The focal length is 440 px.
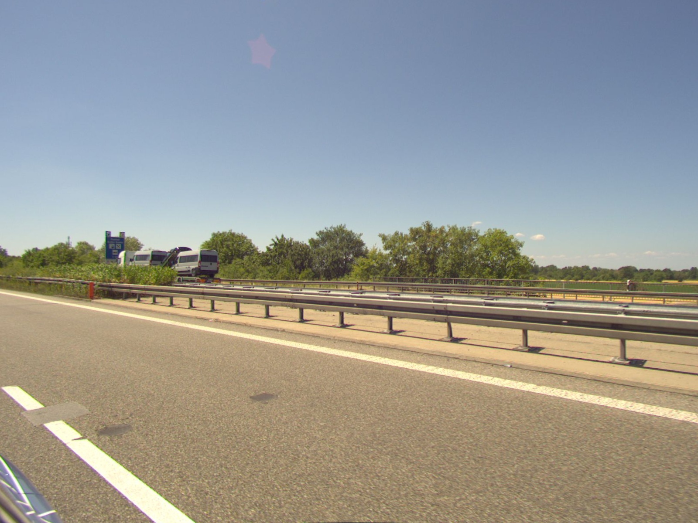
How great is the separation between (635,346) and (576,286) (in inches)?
782

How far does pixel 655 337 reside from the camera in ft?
17.5

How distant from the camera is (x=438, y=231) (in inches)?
1348

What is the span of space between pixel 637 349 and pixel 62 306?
1839 cm

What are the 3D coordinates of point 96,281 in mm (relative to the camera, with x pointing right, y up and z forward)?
(-10675, -824, 18570)

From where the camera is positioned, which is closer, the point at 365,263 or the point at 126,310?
the point at 126,310

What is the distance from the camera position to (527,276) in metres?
32.6

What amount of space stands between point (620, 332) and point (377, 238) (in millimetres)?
34581

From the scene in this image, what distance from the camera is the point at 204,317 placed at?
11.8m

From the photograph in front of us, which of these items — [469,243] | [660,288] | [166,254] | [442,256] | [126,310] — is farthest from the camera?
[166,254]

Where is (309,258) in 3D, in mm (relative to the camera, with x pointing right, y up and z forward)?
(-4161, 332, 46935)

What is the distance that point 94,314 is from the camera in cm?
1379

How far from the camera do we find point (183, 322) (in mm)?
11353

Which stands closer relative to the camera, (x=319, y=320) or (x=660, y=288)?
(x=319, y=320)

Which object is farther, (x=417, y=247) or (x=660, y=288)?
(x=417, y=247)

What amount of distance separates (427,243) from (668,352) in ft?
95.2

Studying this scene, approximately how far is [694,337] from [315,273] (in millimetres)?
43473

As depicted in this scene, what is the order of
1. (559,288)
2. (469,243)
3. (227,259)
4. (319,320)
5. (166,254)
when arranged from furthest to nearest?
(166,254) → (227,259) → (469,243) → (559,288) → (319,320)

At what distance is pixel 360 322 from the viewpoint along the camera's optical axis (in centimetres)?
995

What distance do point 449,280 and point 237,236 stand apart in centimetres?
4011

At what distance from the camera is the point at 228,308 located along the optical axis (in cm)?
1392

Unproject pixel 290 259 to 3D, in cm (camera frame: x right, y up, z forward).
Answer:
(-648, 18, 4856)

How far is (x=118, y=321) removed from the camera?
1163 centimetres
